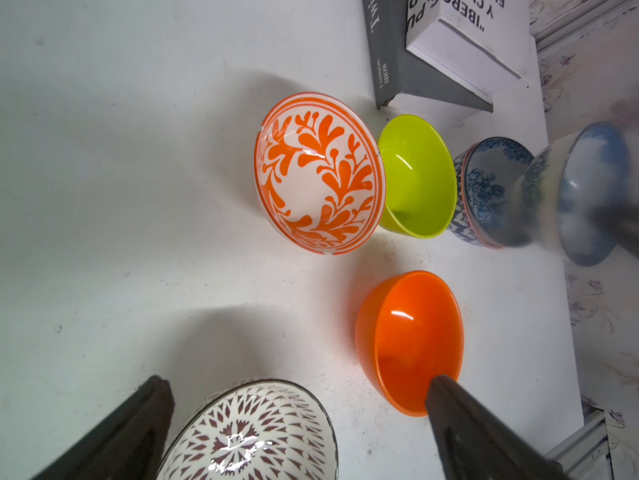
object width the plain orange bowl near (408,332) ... 4.4 inches
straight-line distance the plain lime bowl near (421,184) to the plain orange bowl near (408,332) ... 5.9 inches
